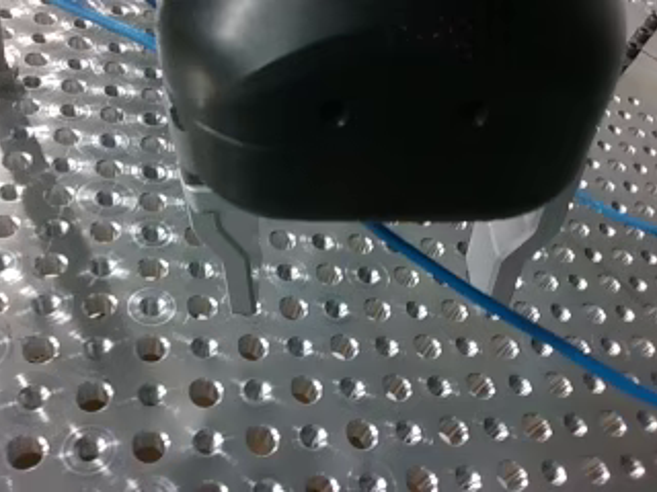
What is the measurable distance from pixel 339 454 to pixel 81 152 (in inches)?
5.24

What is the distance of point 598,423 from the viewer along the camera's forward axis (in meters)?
0.197

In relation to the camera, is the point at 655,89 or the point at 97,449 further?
the point at 655,89

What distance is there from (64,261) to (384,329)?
0.100m

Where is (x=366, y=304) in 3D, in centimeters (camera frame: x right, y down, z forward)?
(1.3, 1.9, 20.5)

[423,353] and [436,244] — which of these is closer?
[423,353]

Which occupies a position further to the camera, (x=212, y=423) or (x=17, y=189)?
(x=17, y=189)

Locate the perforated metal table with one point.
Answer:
(87,411)

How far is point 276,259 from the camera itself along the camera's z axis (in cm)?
20.6

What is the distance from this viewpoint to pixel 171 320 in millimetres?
181

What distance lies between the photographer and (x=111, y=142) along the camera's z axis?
0.224 metres

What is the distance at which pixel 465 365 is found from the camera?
19.8 centimetres

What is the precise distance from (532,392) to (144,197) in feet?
0.466

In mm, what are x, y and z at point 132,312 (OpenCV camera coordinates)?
(-57, 19, 179)

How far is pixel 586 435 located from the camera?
193 millimetres

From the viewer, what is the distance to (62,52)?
247 millimetres

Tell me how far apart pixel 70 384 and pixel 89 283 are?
33 millimetres

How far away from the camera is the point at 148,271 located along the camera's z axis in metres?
0.191
